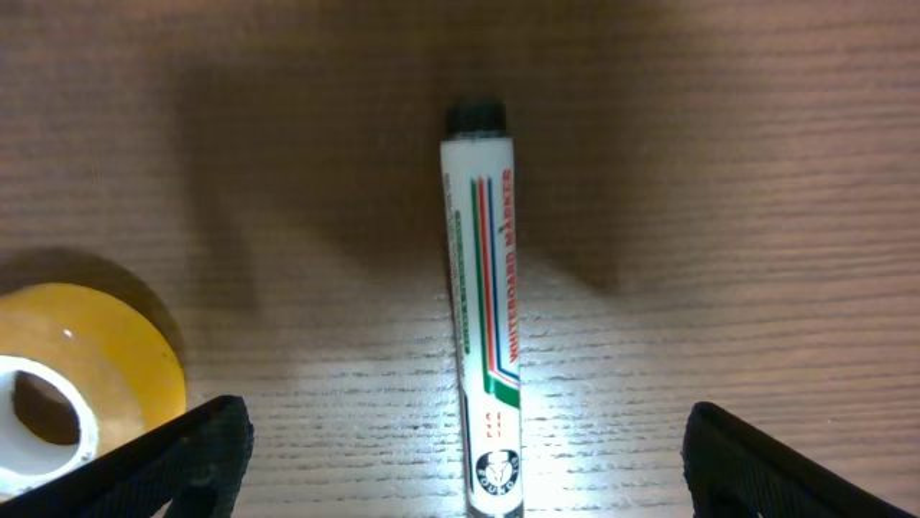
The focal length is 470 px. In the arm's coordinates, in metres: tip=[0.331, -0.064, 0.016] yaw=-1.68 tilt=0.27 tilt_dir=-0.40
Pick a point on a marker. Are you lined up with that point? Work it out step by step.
Marker: at (477, 151)
Spot straight below the gripper: (455, 387)
Gap right in the picture ~ 0.004 m
Gap up in the picture ~ 0.055 m
Picture right, in the arm's axes = (cos(yaw), sin(yaw)) = (cos(-1.68), sin(-1.68)) = (-0.109, -0.994)
Picture up, in the arm's axes = (-sin(yaw), cos(yaw)) = (0.994, -0.109)
Move = gap right * picture right + gap up * picture up = 0.004 * (-0.109, -0.994) + 0.055 * (0.994, -0.109) = (0.054, -0.010) m
New position = tip + move = (0.331, -0.064) + (0.054, -0.010) = (0.385, -0.074) m
Distance to move = sqrt(0.054**2 + (-0.010)**2) = 0.055 m
Lined up (within 0.02 m)? 0.055 >= 0.02, so no
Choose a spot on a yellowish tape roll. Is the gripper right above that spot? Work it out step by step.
Yellowish tape roll: at (78, 340)
Spot straight below the gripper: (455, 387)
Gap right in the picture ~ -0.080 m
Gap up in the picture ~ 0.014 m
Picture right, in the arm's axes = (cos(yaw), sin(yaw)) = (cos(-1.68), sin(-1.68)) = (-0.109, -0.994)
Picture up, in the arm's axes = (-sin(yaw), cos(yaw)) = (0.994, -0.109)
Move = gap right * picture right + gap up * picture up = -0.080 * (-0.109, -0.994) + 0.014 * (0.994, -0.109) = (0.023, 0.078) m
New position = tip + move = (0.331, -0.064) + (0.023, 0.078) = (0.354, 0.014) m
Distance to move = sqrt(0.023**2 + 0.078**2) = 0.081 m
Lined up (within 0.02 m)? 0.081 >= 0.02, so no
